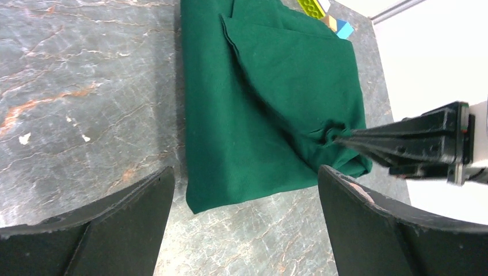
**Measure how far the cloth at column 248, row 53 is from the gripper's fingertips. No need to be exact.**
22 centimetres in a straight line.

